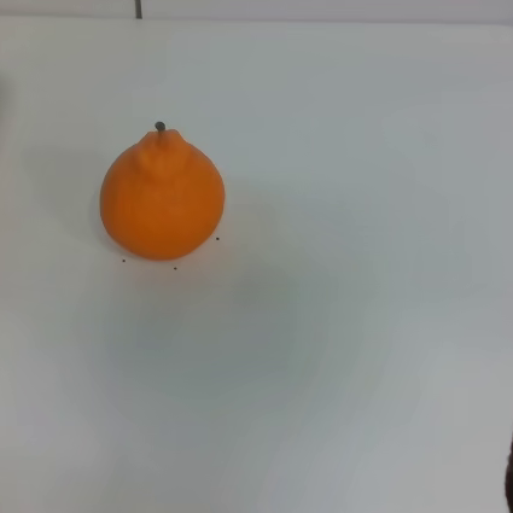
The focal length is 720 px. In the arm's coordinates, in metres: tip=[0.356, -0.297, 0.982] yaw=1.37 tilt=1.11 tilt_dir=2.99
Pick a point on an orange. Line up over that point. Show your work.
Orange: at (163, 196)
Spot straight below the gripper: below the image
Gap right in the image ≈ -0.050 m
Gap up in the image ≈ 0.269 m
Image right, in the arm's axes = (cos(yaw), sin(yaw)) = (cos(1.37), sin(1.37)) = (0.199, 0.980)
Image up, in the arm's axes = (-sin(yaw), cos(yaw)) = (-0.980, 0.199)
Move = gap right · image right + gap up · image up = -0.050 · (0.199, 0.980) + 0.269 · (-0.980, 0.199) = (-0.274, 0.005) m
New position = tip + move = (0.356, -0.297) + (-0.274, 0.005) = (0.082, -0.292) m
Length of the move = √((-0.274)² + 0.005²) = 0.274 m
Lined up already (within 0.02 m)? 0.274 ≥ 0.02, so no
